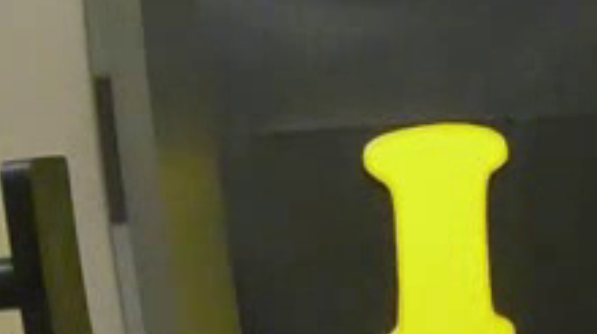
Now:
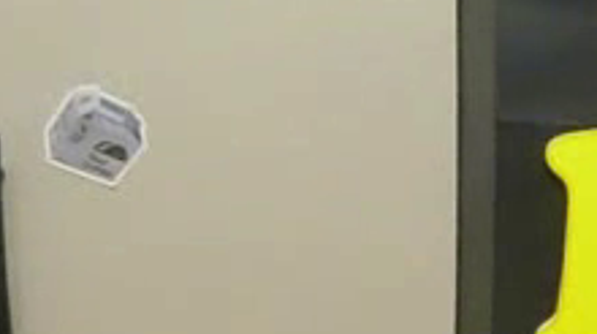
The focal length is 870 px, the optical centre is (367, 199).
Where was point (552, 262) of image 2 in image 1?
[386, 271]
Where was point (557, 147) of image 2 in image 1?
[375, 151]
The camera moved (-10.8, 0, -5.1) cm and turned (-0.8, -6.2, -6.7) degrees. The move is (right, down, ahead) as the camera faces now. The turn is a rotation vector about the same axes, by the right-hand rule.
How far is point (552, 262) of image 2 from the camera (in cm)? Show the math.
Match in image 1: (386, 271)
Lens distortion: too large to triangulate
Estimated depth ≈ 107.9 cm
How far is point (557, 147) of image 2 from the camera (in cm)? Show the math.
Match in image 1: (375, 151)
Lens distortion: too large to triangulate
Estimated depth ≈ 106.9 cm
